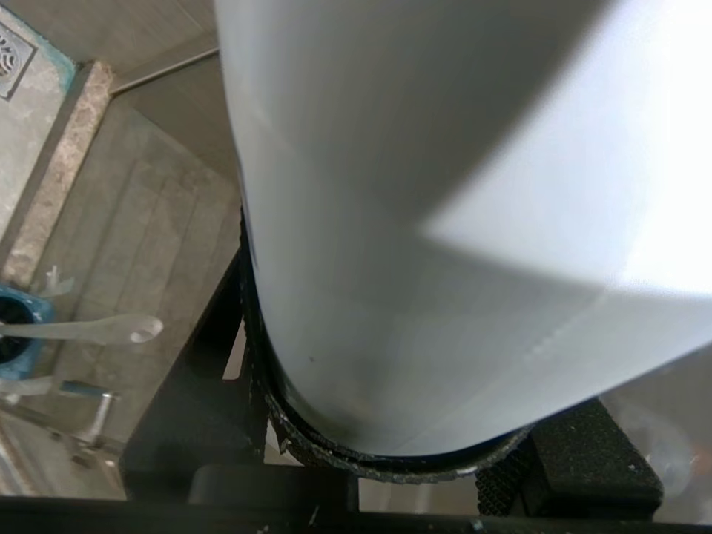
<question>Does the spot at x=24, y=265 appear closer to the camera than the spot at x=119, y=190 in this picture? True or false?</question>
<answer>true</answer>
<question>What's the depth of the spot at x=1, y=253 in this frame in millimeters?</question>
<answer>659</answer>
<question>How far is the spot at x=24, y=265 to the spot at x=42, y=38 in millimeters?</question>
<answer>387</answer>
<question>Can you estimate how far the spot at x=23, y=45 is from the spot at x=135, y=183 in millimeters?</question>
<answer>270</answer>
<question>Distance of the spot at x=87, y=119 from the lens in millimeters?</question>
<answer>774</answer>
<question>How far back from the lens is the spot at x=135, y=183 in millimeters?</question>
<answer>852</answer>
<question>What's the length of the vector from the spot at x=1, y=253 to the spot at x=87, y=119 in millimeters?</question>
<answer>266</answer>
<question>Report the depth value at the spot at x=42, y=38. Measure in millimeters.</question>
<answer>749</answer>
